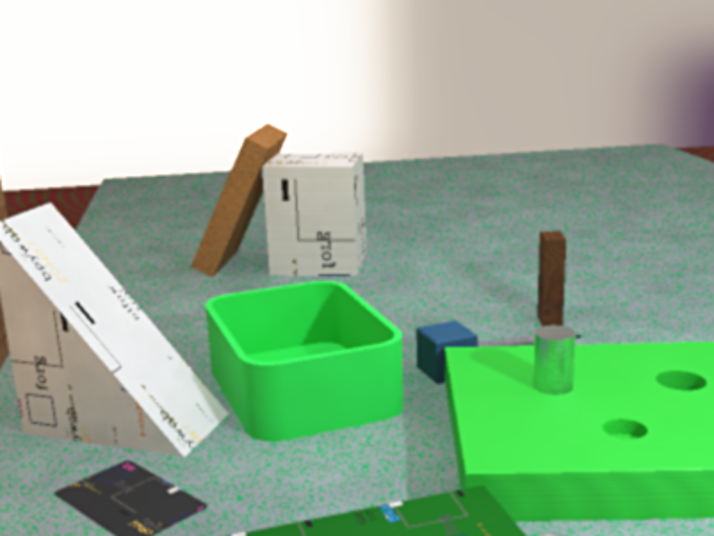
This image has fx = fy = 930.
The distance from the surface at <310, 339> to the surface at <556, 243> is 22.2 cm.
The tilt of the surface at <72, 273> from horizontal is 50 deg.
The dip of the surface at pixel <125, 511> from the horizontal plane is 0 deg.
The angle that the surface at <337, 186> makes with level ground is 90 deg.
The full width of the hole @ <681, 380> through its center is 3.3 cm.
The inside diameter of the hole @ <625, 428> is 2.7 cm.
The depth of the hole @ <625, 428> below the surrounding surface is 1.0 cm.
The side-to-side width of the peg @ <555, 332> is 2.6 cm.
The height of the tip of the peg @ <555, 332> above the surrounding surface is 3.9 cm.
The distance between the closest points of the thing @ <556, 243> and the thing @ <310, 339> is 17.0 cm.
